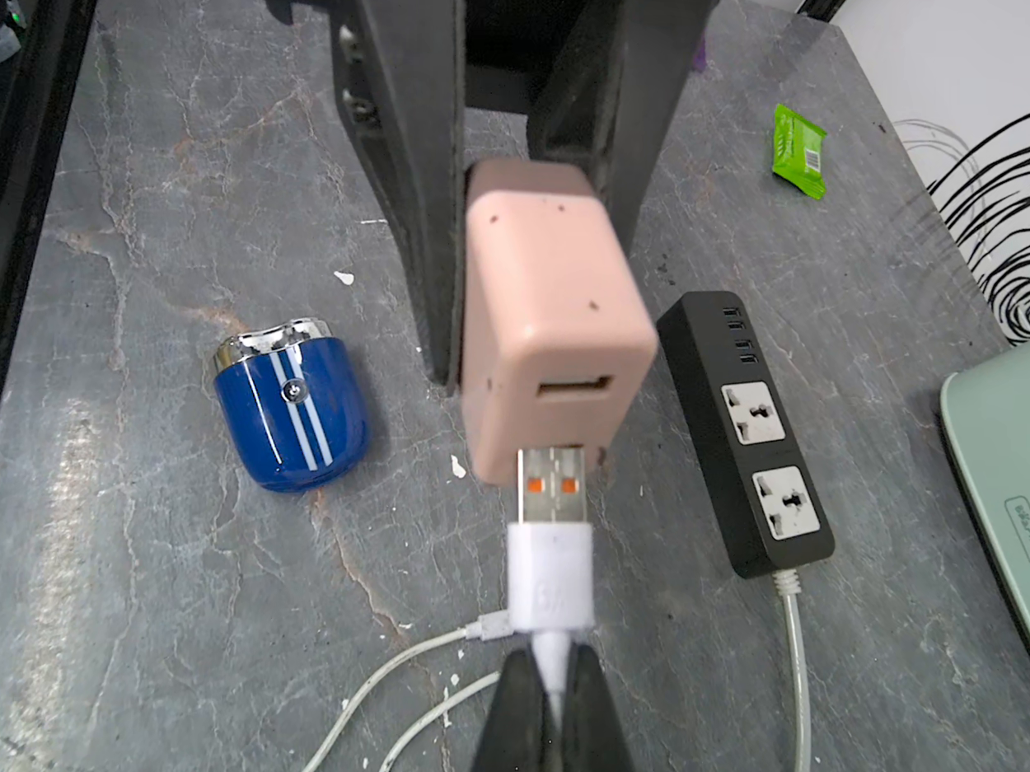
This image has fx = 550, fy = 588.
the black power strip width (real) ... 2.2in.
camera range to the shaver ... 9.4in.
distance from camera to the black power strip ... 11.6in.
